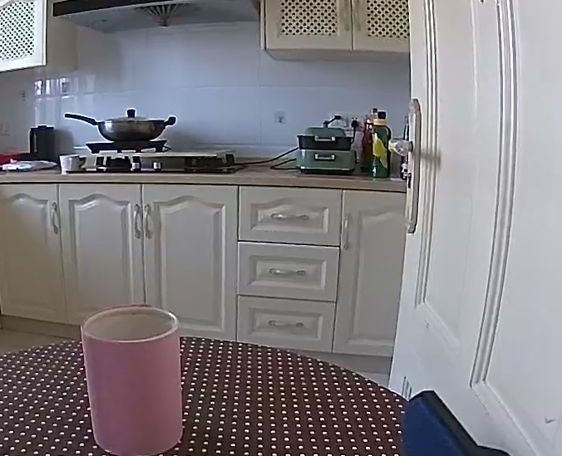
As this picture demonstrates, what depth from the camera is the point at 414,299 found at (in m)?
0.939

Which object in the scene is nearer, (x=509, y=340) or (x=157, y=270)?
(x=509, y=340)

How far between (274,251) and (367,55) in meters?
0.947

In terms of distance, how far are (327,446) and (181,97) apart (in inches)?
88.00

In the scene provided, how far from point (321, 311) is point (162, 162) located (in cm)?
90.5

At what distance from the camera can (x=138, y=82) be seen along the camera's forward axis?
2.437 metres

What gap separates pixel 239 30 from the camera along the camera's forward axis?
2331mm

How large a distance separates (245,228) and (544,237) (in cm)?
155.8

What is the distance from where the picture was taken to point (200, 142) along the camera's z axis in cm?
245.3

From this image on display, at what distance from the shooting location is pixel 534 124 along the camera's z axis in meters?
0.493

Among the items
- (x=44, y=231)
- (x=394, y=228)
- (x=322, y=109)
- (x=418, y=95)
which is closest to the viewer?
(x=418, y=95)

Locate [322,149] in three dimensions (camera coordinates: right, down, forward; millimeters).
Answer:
(171, -313, 2042)

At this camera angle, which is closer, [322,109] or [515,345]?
[515,345]

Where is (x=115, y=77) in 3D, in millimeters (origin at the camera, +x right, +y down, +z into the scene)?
(-819, -775, 2448)

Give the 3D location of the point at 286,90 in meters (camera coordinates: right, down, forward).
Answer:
(0.037, -0.644, 2.364)

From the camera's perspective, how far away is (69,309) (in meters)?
2.158

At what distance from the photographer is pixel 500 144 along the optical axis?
0.563m

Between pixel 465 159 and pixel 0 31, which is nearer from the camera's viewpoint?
pixel 465 159

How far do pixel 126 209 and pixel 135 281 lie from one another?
304 mm

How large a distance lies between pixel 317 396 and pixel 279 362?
3.35 inches

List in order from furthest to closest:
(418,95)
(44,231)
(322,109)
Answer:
(322,109)
(44,231)
(418,95)

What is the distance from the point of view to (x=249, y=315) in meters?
2.050

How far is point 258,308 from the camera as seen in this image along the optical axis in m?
2.039
